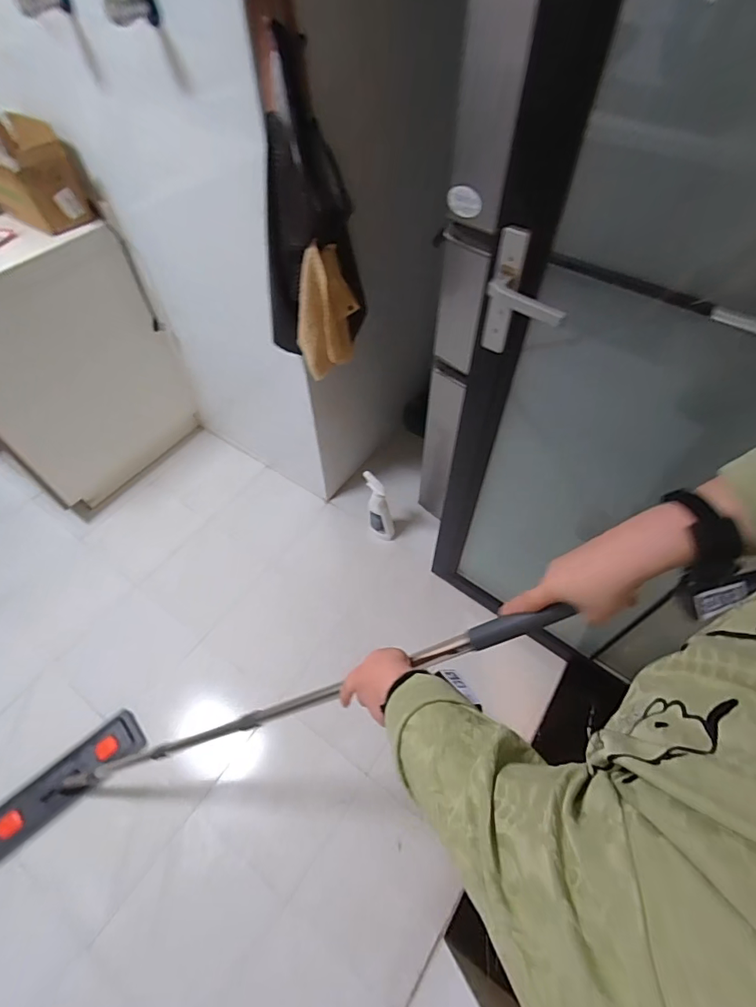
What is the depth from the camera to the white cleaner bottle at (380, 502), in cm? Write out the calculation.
Opposite edges: (373, 474), (384, 539)
Physical size across the view ~ 21.2 cm
Size in the image = sqrt((384 - 373)**2 + (539 - 474)**2) = 66 px
Focal length ~ 460 px
Distance = focal length * physical size / size in the image = 460 * 21.2 / 66 = 147.8 cm
